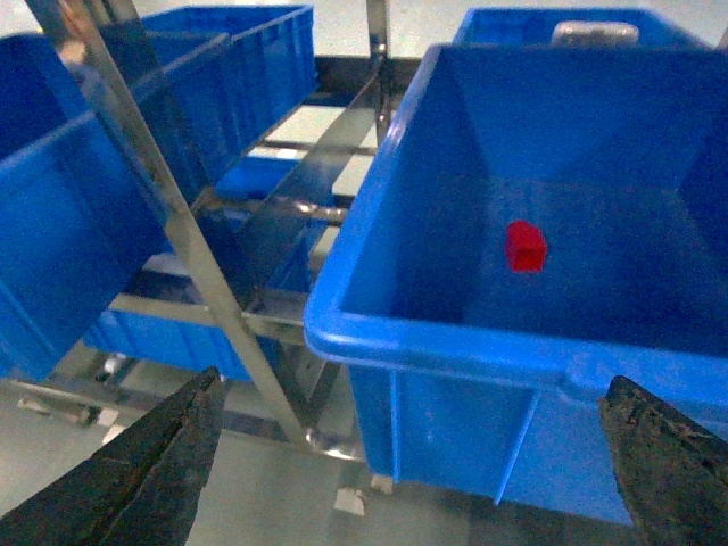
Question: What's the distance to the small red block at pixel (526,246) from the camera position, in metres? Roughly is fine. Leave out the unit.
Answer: 0.46

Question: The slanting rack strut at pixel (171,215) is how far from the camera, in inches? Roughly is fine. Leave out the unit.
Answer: 14

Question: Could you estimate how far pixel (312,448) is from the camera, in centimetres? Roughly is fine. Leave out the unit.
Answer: 77

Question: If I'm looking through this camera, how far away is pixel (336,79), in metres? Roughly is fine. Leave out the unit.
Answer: 1.01

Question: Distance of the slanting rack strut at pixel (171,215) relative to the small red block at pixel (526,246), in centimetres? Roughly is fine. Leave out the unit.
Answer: 34

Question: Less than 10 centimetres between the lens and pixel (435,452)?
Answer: No

